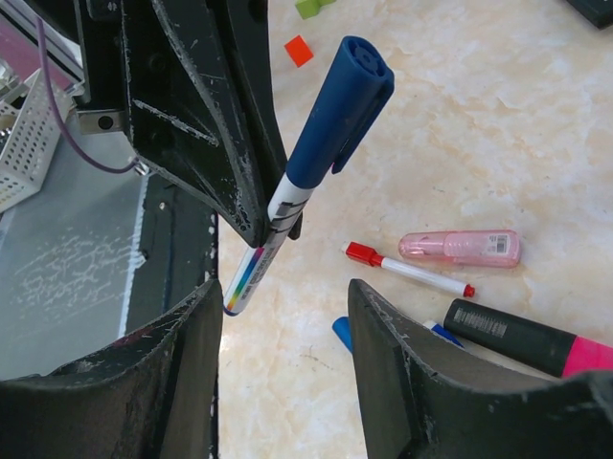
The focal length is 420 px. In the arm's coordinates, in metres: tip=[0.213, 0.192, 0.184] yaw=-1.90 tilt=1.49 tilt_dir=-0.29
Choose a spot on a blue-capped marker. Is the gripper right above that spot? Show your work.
Blue-capped marker: at (357, 86)
Spot straight below the gripper: (411, 395)
Error right in the image ≈ 0.051 m (measured in the arm's xy plane; from this camera angle, the point appears left of the landing spot)
Error up in the image ≈ 0.007 m
Image right, in the arm's axes = (cos(yaw), sin(yaw)) = (cos(-1.90), sin(-1.90)) = (-0.323, -0.946)
Image up, in the arm's axes = (-sin(yaw), cos(yaw)) = (0.946, -0.323)
Move = error right × image right + error up × image up = 0.051 × (-0.323, -0.946) + 0.007 × (0.946, -0.323) = (-0.010, -0.051) m
Goal = tip + move = (0.213, 0.192) + (-0.010, -0.051) = (0.203, 0.141) m
Length of the move = √((-0.010)² + (-0.051)²) = 0.052 m
Lined up (within 0.02 m)? 0.052 ≥ 0.02, so no
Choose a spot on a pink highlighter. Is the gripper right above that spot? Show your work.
Pink highlighter: at (462, 248)
Spot straight below the gripper: (411, 395)
Error right in the image ≈ 0.055 m
Error up in the image ≈ 0.092 m
Image right, in the arm's axes = (cos(yaw), sin(yaw)) = (cos(-1.90), sin(-1.90)) = (-0.323, -0.946)
Image up, in the arm's axes = (-sin(yaw), cos(yaw)) = (0.946, -0.323)
Move = error right × image right + error up × image up = 0.055 × (-0.323, -0.946) + 0.092 × (0.946, -0.323) = (0.069, -0.082) m
Goal = tip + move = (0.213, 0.192) + (0.069, -0.082) = (0.282, 0.110) m
Length of the move = √(0.069² + (-0.082)²) = 0.107 m
Lined up (within 0.02 m)? 0.107 ≥ 0.02, so no
